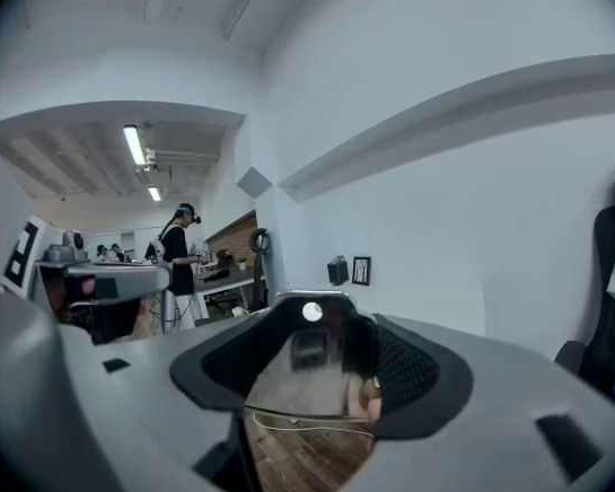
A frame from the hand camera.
Question: Which of these is closer to the viewer: the spot at (209, 152) or the spot at (394, 271)?
1: the spot at (394, 271) 2: the spot at (209, 152)
Answer: 1

Question: How far is the spot at (160, 196) from me, looking through this camera?
1: 400 cm 2: 246 cm
Answer: 1

Question: Work out whether the spot at (449, 227) or the spot at (237, 183) is the more distant one.
1: the spot at (237, 183) 2: the spot at (449, 227)
Answer: 1

